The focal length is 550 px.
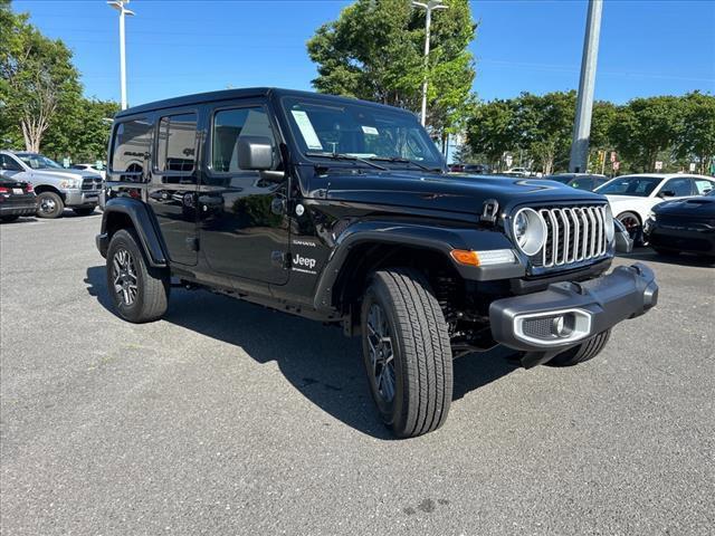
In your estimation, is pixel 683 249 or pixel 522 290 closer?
pixel 522 290

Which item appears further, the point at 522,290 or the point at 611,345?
the point at 611,345

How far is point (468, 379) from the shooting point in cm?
382

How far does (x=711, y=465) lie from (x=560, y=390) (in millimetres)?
1013

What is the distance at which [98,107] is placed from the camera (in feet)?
136

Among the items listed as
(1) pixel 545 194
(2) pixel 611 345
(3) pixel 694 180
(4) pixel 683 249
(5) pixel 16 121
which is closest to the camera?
(1) pixel 545 194

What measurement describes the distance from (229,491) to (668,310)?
5132 millimetres

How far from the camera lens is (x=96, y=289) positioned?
21.3 ft

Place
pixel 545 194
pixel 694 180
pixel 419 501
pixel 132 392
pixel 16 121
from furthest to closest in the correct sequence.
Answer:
pixel 16 121 → pixel 694 180 → pixel 132 392 → pixel 545 194 → pixel 419 501

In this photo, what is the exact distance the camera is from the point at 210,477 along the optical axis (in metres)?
2.64

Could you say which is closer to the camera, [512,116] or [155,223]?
[155,223]

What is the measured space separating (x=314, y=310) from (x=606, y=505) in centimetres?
191

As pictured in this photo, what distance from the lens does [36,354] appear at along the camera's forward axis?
169 inches

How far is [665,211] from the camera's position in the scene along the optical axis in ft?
29.3

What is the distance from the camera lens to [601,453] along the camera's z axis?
2.83 metres

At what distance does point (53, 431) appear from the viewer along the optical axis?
3.08m

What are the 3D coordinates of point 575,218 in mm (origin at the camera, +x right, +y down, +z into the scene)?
(1182, -269, 2957)

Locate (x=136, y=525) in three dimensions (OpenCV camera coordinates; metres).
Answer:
(-0.92, 1.08, 2.29)

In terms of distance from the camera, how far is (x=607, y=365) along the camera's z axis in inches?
162

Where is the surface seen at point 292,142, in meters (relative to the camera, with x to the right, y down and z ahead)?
(-0.42, -0.81, 3.50)

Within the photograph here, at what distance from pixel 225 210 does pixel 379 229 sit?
5.03 ft

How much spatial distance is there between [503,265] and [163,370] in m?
2.67

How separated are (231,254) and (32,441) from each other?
168 centimetres
